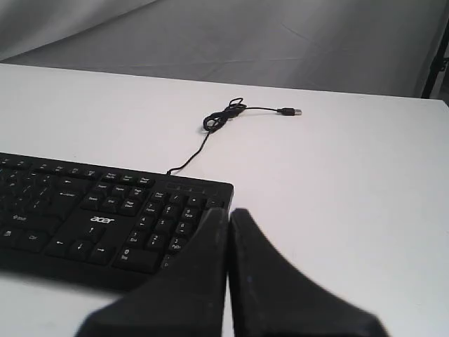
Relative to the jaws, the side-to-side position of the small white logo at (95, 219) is one hundred eleven millimetres left.
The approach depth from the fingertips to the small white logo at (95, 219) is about one hundred sixty-five millimetres.
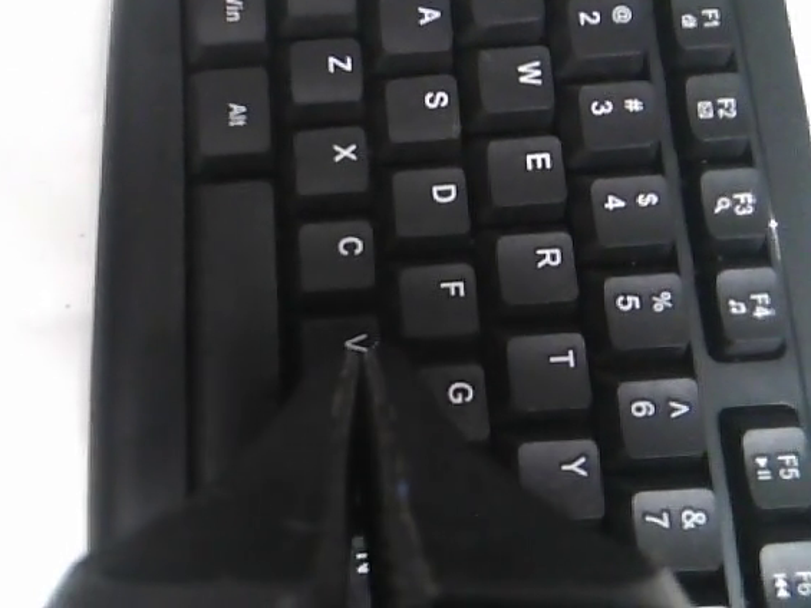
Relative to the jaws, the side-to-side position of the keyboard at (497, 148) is twenty-seven millimetres right.
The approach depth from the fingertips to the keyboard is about thirty-four millimetres.
